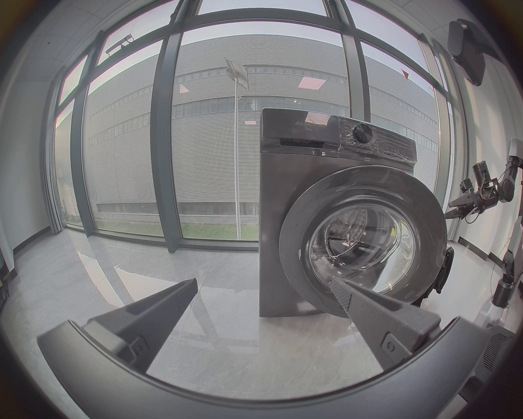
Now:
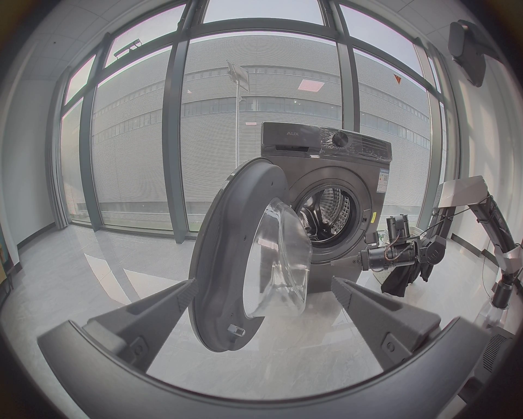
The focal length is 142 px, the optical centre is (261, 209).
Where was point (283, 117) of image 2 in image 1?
hidden
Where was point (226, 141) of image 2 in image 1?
[222, 140]
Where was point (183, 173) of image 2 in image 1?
[177, 176]
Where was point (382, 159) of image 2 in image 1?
[407, 160]
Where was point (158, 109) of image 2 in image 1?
[149, 106]
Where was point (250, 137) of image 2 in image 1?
[249, 137]
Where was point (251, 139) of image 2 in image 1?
[251, 139]
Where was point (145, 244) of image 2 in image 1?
[136, 252]
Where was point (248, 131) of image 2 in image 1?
[247, 130]
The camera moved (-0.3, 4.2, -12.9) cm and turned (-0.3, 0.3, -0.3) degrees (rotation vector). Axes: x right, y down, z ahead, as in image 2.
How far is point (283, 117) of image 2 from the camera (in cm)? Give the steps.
Match in image 1: hidden, so can't triangulate
Depth ≈ 100.5 cm
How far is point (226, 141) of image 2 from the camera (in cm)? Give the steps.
Match in image 1: (222, 140)
Lens distortion: too large to triangulate
Depth ≈ 107.0 cm
